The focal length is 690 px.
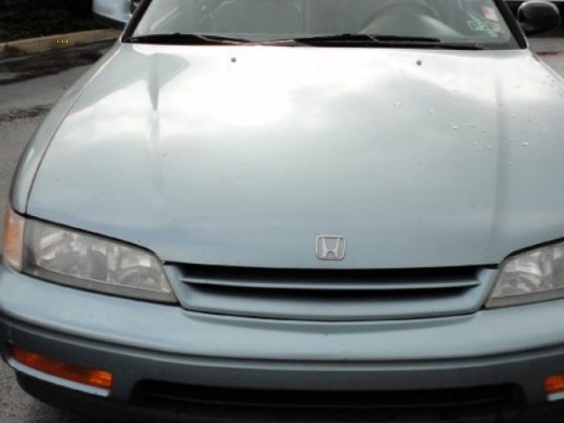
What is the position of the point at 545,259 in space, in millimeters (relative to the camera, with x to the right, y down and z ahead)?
(624, 113, 1602)

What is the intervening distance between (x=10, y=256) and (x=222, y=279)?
581 millimetres

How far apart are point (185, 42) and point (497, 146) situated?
4.48 feet

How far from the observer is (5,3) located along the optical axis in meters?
8.94

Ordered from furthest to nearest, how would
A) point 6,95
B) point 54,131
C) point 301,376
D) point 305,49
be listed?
point 6,95 → point 305,49 → point 54,131 → point 301,376

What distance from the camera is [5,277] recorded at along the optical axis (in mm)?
1756

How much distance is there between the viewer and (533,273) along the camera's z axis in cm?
160

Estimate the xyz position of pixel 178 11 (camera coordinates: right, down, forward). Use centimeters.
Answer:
(-44, -85, 292)

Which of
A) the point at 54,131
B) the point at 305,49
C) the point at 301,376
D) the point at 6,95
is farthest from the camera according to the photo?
the point at 6,95

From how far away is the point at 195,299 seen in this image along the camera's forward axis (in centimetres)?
158

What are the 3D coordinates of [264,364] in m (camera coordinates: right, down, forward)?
(-0.04, 0.33, 1.49)

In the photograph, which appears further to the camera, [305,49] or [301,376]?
[305,49]

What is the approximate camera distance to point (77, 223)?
169 cm

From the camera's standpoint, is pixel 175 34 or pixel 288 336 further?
pixel 175 34

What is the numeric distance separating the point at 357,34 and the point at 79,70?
527cm

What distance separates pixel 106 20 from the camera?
3.29m

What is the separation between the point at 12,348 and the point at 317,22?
1.76 metres

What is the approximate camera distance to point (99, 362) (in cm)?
158

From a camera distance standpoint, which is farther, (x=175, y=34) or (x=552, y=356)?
(x=175, y=34)

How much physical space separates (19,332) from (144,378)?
0.34 metres

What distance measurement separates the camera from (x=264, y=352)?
1.49 metres

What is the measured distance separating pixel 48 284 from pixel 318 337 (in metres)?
0.68

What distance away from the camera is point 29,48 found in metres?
8.53
